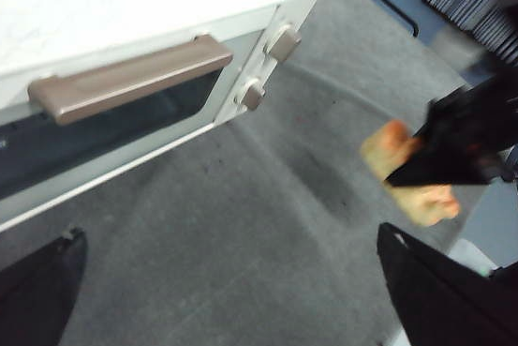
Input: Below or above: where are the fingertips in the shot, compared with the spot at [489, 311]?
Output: above
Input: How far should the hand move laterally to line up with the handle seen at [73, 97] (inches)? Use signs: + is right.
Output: -3.4
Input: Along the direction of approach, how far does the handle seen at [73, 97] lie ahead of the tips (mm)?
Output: 112
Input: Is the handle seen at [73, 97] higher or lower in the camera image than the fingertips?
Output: higher
